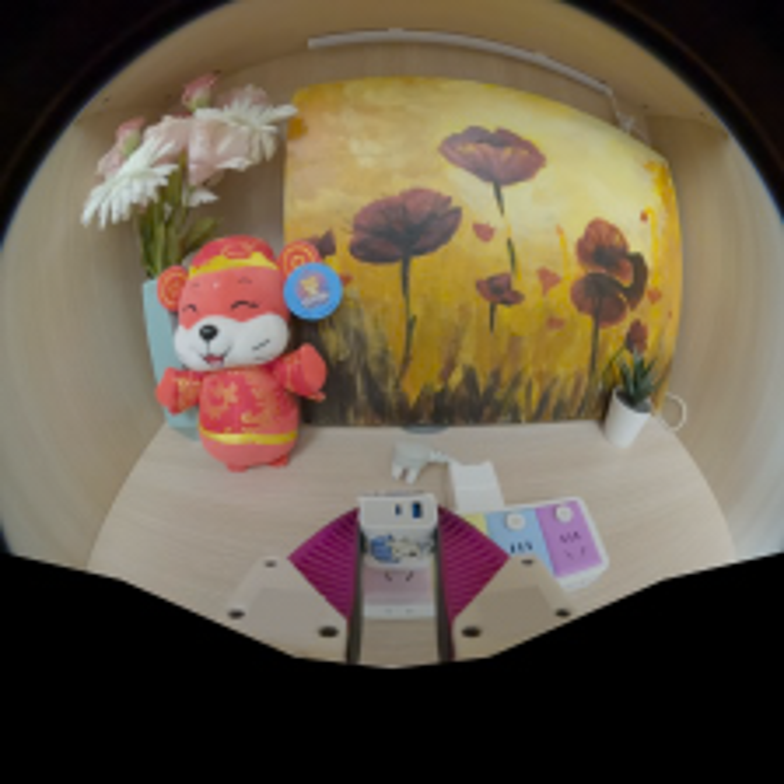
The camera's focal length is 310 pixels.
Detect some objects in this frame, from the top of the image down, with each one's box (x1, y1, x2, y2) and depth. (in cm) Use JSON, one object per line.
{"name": "poppy flower painting", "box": [284, 77, 682, 427], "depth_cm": 25.8}
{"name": "red plush toy", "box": [158, 234, 326, 472], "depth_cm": 21.7}
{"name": "light blue vase", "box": [144, 280, 200, 441], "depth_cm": 23.5}
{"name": "small potted plant", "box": [606, 346, 658, 448], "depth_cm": 26.5}
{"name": "white plug", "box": [392, 441, 452, 483], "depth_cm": 25.7}
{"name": "white power adapter", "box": [392, 441, 504, 514], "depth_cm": 22.8}
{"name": "colorful power strip", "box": [462, 497, 609, 592], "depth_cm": 17.9}

